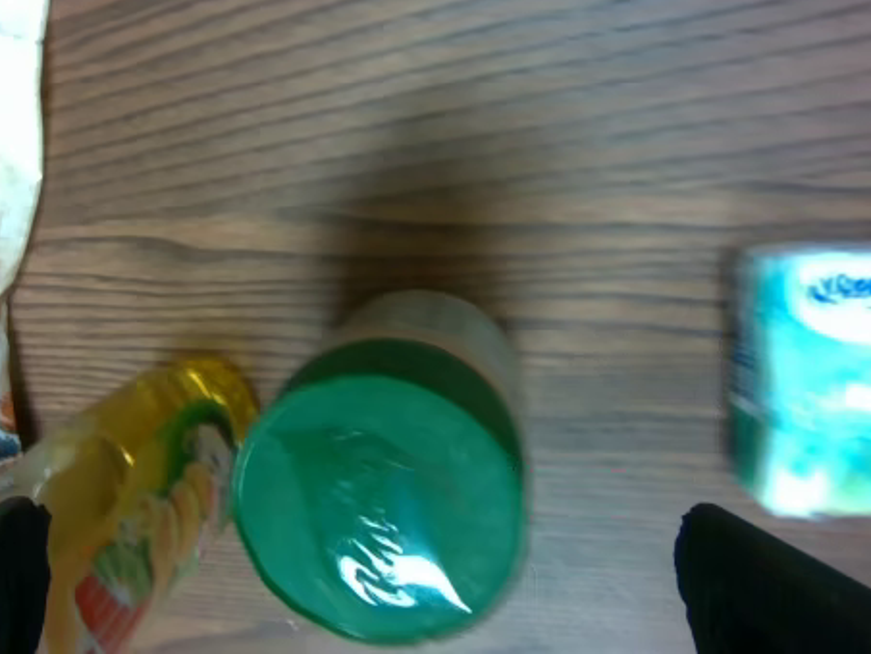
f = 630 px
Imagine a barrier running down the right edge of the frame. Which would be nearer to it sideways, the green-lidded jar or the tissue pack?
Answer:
The tissue pack
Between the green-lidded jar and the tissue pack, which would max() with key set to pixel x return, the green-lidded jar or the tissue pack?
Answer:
The tissue pack
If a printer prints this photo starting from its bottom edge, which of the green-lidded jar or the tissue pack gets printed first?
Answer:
The green-lidded jar
